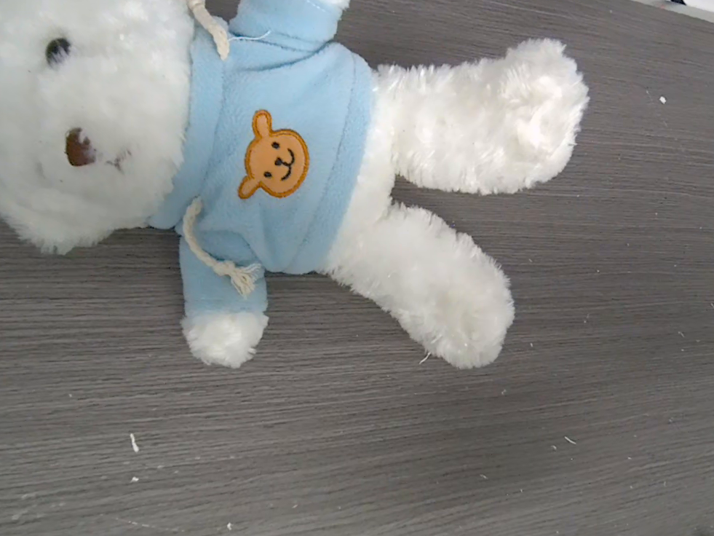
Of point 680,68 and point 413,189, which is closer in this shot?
point 413,189

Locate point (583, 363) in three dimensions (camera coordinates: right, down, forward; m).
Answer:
(0.176, 0.070, 0.365)

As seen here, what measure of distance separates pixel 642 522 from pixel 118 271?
393mm

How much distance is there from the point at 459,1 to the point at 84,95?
1.150 ft

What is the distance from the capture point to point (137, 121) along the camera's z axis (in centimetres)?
21.3

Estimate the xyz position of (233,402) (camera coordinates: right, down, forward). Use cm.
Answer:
(-7.1, 7.5, 28.5)

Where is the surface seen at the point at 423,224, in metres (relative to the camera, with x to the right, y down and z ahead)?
(0.040, -0.023, 0.291)

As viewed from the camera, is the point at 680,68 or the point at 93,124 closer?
the point at 93,124

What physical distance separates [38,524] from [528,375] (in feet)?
1.01

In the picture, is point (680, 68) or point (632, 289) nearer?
point (632, 289)

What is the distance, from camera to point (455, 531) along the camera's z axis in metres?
0.30

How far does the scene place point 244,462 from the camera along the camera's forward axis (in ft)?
0.91

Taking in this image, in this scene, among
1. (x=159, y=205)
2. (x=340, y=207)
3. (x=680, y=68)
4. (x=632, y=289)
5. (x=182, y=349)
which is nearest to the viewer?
(x=159, y=205)

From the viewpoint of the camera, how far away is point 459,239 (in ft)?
0.97

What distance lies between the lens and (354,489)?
0.29 m

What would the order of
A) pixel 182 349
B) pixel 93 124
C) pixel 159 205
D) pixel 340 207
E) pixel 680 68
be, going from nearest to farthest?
pixel 93 124 → pixel 159 205 → pixel 340 207 → pixel 182 349 → pixel 680 68

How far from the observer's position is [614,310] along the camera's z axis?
15.38 inches

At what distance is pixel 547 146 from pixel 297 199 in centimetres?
13.2

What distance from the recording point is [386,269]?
287mm

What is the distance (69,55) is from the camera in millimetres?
207

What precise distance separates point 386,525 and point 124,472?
152 mm

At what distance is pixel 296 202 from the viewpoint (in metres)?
0.26

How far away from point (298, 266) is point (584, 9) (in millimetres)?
415
